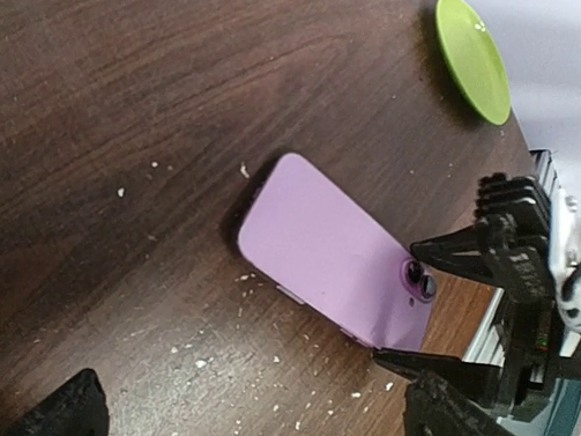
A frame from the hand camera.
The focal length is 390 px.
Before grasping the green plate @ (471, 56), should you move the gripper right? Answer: Yep.
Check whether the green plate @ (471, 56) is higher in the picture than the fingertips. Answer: Yep.
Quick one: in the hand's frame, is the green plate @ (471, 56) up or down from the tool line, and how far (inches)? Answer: You'd move 3 in up.
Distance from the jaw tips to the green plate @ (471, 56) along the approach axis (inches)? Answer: The green plate @ (471, 56): 13 in.
